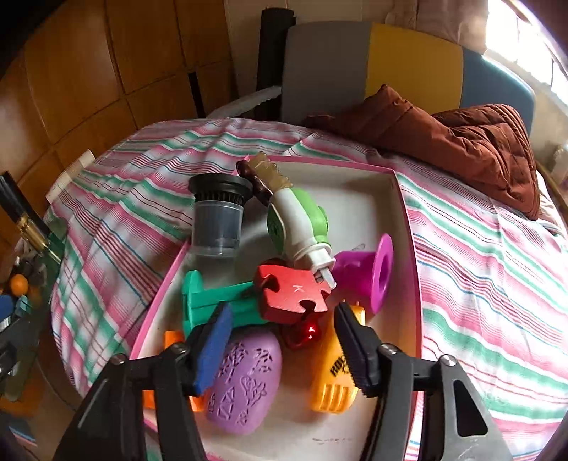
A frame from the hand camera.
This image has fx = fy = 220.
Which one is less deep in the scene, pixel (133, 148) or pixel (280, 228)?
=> Pixel (280, 228).
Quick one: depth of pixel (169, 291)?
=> 157 mm.
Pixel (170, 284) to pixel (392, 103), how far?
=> 363 mm.
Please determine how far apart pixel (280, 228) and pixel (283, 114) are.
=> 951 mm.
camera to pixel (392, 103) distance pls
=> 243 mm.
